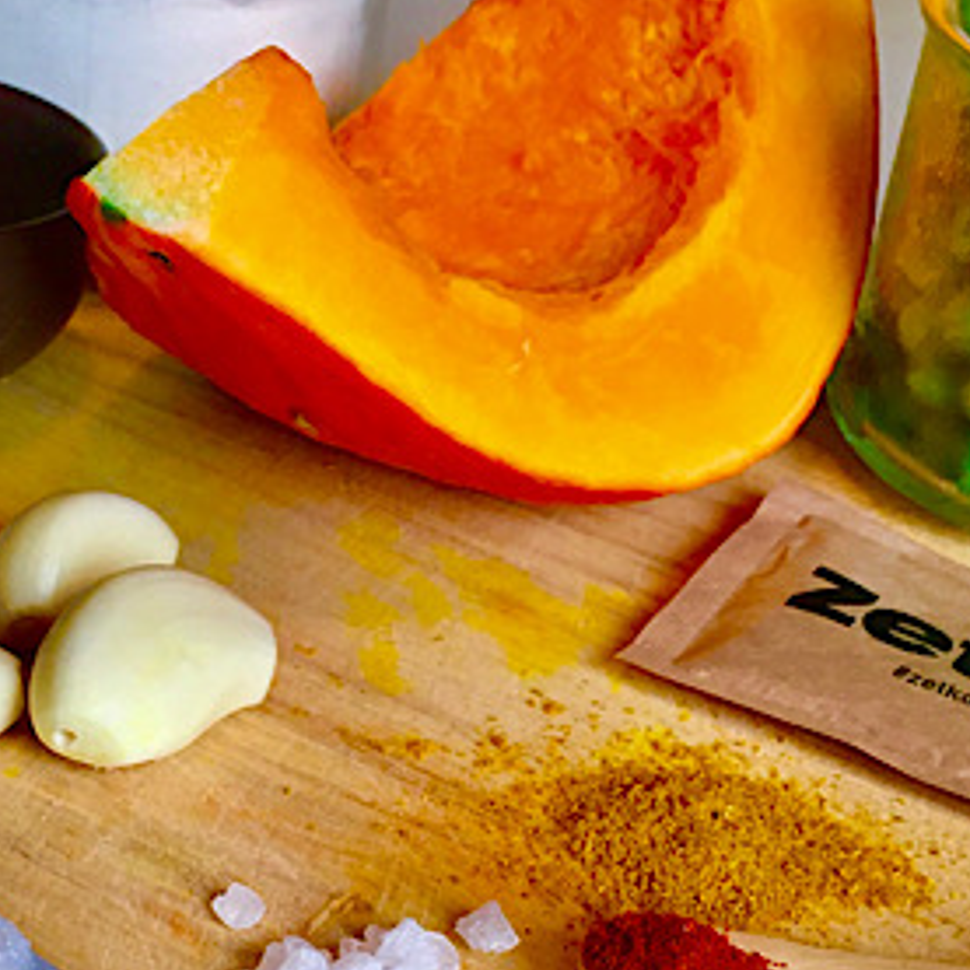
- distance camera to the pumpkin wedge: 558 mm
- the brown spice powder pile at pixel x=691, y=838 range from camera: 465 mm
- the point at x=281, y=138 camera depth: 489 mm
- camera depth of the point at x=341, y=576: 508 mm
